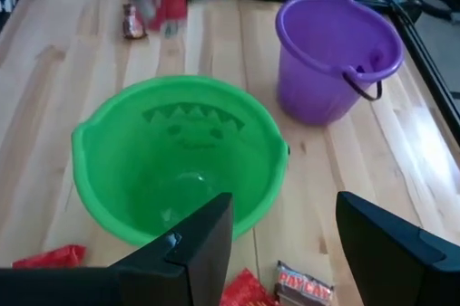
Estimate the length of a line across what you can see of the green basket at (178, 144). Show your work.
Real size ≈ 16.5 cm
Edge pixels: (74, 166), (287, 151)
Size in the image = √((287 - 74)² + (166 - 151)²) = 214 px
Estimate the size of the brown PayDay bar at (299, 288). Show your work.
Real size ≈ 5.9 cm
Edge pixels: (278, 278), (330, 304)
Size in the image = √((330 - 278)² + (304 - 278)²) = 58 px
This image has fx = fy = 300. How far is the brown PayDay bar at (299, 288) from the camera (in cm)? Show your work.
Depth = focal length · real size / size in the image = 300 · 5.9 / 58 = 30.5 cm
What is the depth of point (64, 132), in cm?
37.5
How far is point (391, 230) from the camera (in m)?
0.075
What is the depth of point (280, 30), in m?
0.352
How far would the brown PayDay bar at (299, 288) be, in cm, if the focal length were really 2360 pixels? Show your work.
Depth = focal length · real size / size in the image = 2360 · 5.9 / 58 = 240.1 cm
